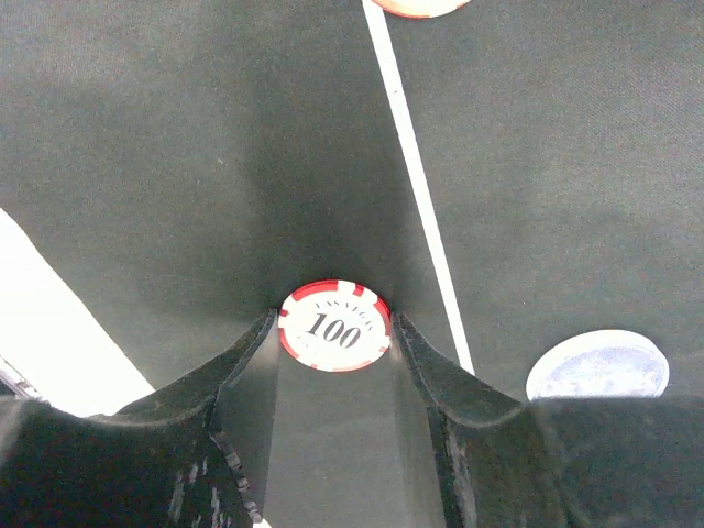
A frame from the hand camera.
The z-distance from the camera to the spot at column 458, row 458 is two inches.
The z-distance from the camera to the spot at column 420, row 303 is six inches.
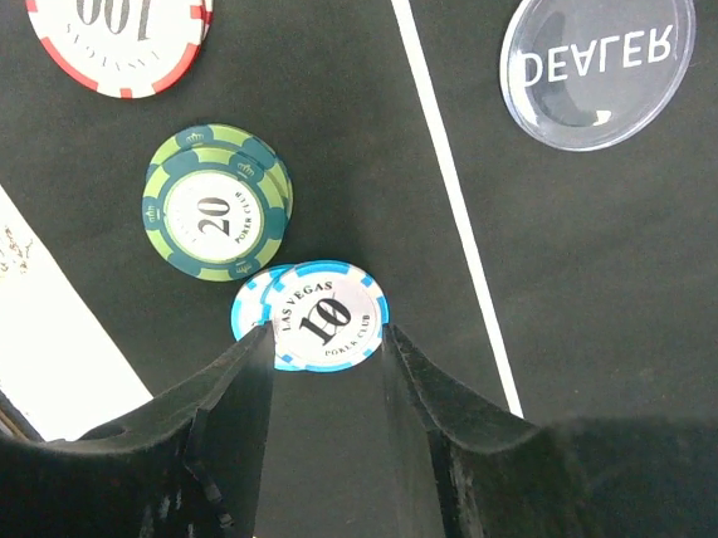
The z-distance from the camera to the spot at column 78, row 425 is seven inches.
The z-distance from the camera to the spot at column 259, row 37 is five inches.
